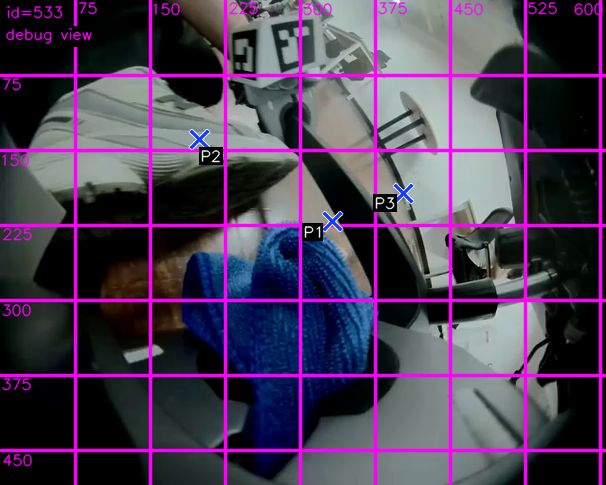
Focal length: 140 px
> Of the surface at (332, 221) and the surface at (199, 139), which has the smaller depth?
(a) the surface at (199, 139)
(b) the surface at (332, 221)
a
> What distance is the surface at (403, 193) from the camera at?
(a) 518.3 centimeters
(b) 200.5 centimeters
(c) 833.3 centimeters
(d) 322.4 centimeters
b
